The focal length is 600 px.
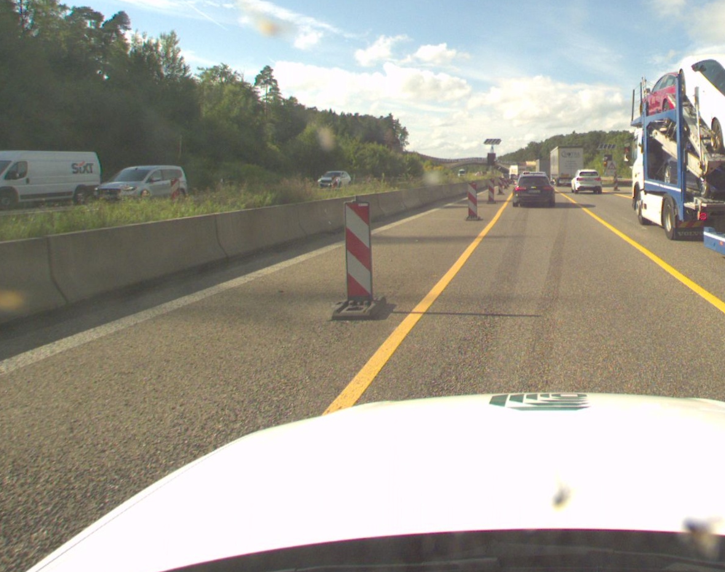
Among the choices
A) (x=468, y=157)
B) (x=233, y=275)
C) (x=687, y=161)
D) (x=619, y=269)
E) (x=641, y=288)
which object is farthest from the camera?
(x=468, y=157)

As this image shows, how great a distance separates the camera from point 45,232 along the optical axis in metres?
8.38

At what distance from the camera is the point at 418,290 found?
25.7ft

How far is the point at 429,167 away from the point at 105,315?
32.8 m

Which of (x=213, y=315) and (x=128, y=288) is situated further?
(x=128, y=288)

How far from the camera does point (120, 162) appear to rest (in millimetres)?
45641

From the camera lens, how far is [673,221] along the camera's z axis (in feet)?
39.3

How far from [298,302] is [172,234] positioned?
4.20 meters

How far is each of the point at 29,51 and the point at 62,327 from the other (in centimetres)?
3570

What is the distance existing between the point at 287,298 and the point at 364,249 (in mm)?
1235

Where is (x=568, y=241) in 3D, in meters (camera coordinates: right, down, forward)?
(4.36, -0.85, 12.15)

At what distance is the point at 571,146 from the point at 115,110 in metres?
37.1

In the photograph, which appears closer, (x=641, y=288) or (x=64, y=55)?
(x=641, y=288)

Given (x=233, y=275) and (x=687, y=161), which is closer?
(x=233, y=275)

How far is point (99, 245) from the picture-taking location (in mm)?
8918

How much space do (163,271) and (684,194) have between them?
9.16 metres

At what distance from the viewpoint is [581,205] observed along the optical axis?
2467cm

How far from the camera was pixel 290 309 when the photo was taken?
696 cm

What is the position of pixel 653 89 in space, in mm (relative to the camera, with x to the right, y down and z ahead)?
(7810, -5150, 14320)

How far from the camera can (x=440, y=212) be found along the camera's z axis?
22.3 m

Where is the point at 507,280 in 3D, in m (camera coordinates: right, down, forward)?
(2.01, -0.05, 8.20)

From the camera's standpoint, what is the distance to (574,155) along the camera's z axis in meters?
54.4

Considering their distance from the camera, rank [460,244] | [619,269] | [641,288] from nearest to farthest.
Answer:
[641,288]
[619,269]
[460,244]
